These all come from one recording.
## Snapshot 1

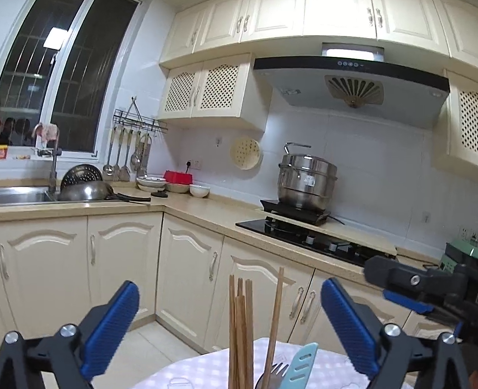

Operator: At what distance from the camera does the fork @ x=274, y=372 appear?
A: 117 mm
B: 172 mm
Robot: B
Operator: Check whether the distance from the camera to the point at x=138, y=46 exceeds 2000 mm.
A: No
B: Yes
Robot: A
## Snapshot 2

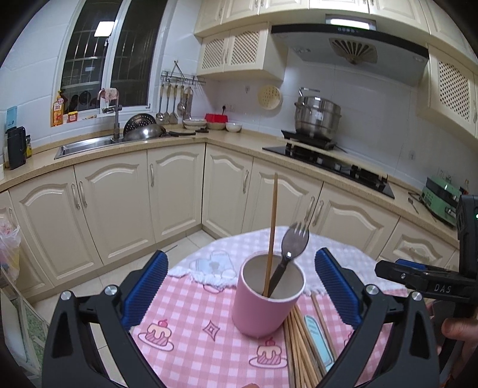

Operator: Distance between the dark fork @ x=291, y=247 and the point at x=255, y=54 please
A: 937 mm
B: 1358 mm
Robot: B
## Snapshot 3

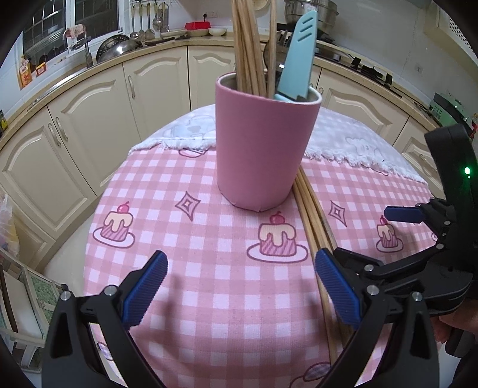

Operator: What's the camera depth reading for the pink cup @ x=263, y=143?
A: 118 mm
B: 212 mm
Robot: A
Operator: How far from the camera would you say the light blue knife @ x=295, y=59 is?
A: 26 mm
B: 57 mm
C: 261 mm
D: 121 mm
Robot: D
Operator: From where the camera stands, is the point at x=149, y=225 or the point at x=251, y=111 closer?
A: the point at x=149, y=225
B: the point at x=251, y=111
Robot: B
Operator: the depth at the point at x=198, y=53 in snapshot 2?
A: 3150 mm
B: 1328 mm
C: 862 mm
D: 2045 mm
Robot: B
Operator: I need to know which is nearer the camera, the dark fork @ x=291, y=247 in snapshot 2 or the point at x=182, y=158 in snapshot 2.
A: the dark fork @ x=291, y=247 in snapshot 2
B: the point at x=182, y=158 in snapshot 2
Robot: A
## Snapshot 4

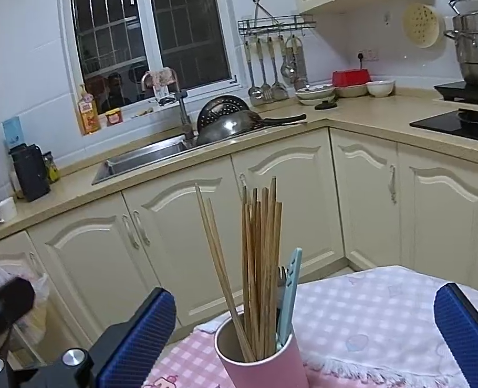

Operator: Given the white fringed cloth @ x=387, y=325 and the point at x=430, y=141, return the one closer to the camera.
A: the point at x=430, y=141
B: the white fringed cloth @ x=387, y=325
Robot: B
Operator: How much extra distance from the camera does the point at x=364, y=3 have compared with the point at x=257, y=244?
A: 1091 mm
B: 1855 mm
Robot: A
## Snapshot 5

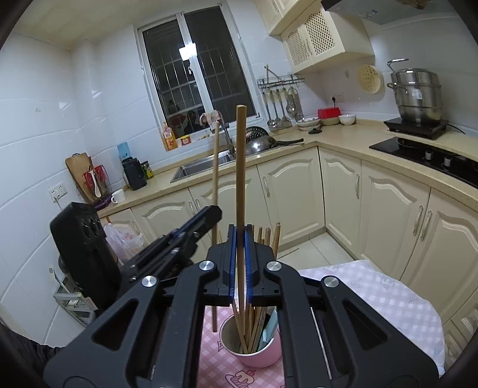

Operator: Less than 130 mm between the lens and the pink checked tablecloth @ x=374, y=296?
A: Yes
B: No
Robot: B
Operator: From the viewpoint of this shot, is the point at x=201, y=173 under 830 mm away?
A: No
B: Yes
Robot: A
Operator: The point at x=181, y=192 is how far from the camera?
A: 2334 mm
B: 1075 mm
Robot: B
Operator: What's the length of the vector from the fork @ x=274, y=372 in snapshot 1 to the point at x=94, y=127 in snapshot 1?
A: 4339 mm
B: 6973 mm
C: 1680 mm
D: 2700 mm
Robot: C
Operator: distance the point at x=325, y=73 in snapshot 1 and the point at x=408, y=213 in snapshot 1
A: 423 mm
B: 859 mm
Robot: B
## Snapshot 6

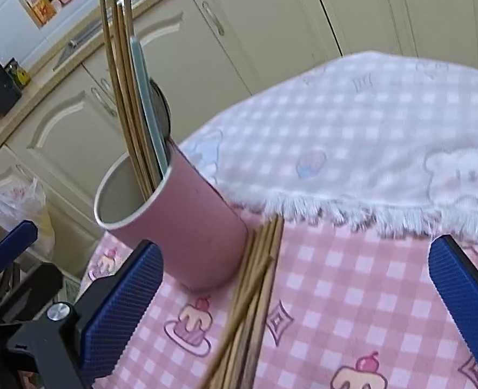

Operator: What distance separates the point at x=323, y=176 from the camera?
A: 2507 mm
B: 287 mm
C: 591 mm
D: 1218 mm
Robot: B
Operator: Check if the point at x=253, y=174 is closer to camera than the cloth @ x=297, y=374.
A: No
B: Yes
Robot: A
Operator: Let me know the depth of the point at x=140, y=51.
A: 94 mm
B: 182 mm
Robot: B
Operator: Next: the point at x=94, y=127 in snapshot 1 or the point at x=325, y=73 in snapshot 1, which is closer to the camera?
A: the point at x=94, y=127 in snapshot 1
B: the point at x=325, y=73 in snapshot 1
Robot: B
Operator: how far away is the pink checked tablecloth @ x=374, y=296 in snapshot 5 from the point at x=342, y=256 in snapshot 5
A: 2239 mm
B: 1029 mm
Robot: B
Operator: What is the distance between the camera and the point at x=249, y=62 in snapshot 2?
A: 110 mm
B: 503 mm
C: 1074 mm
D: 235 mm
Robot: C
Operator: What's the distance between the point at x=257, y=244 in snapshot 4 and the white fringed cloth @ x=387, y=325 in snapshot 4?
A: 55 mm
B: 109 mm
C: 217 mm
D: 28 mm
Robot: C
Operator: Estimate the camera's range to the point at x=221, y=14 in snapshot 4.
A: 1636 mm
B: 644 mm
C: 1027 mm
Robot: A
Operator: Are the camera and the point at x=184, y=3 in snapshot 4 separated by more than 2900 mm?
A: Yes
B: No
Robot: B
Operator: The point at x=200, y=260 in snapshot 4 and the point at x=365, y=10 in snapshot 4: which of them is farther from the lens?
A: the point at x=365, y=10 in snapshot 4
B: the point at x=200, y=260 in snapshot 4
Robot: A
